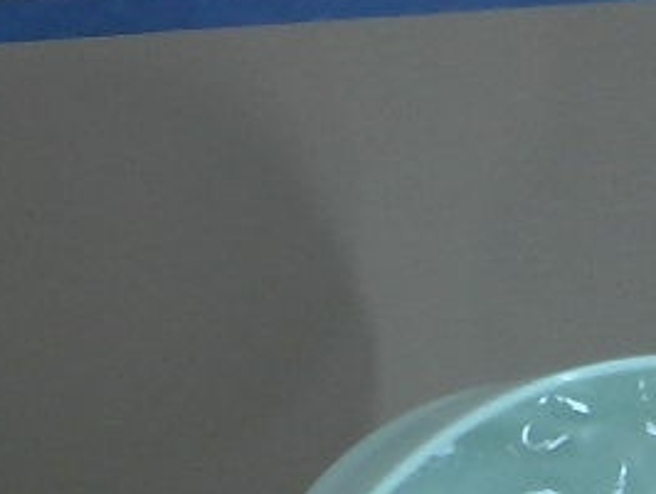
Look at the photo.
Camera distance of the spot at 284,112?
Approximately 10.6 inches.
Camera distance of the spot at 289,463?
Approximately 11.0 inches.
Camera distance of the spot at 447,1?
Approximately 10.9 inches.
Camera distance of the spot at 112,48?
Approximately 10.1 inches.
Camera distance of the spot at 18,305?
Approximately 10.1 inches.
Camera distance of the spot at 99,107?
Approximately 10.1 inches.
